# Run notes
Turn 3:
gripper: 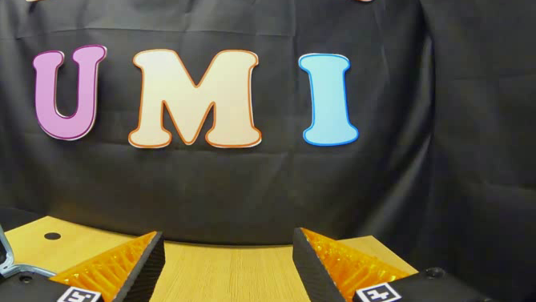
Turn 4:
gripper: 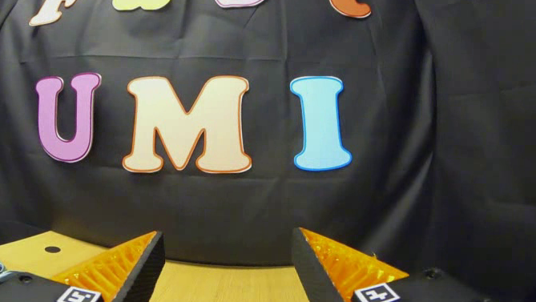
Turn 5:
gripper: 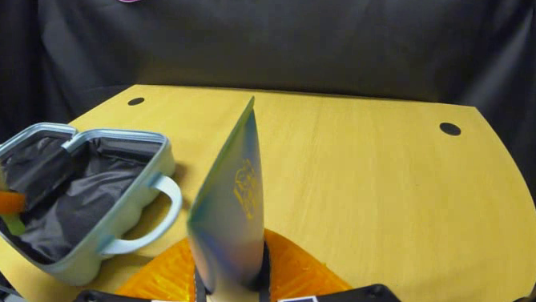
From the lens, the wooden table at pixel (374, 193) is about 38.6 centimetres away.
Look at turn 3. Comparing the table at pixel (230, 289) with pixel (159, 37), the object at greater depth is pixel (159, 37).
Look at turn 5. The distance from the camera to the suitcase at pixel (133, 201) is 32.2 centimetres.
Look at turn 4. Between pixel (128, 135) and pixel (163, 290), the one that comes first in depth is pixel (163, 290).
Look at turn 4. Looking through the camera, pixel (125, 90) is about 64.4 centimetres away.
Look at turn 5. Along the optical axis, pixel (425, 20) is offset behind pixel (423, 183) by 8.8 centimetres.
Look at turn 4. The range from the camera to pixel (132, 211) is 65.4 centimetres.
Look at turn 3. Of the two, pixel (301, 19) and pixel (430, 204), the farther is pixel (430, 204).
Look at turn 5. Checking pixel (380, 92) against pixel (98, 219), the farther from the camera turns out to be pixel (380, 92).
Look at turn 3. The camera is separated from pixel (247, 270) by 60.1 centimetres.
